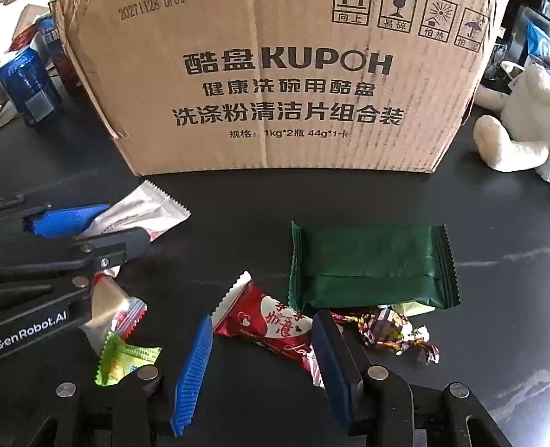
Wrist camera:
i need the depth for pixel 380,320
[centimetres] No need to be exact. Approximately 12 cm.
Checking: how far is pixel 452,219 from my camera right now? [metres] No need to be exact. About 0.17 m.
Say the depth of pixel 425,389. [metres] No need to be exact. About 0.07 m from the camera.
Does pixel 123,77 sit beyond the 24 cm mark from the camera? no
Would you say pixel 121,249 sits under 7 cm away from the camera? no
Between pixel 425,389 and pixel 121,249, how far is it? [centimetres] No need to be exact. It comes to 15 cm.
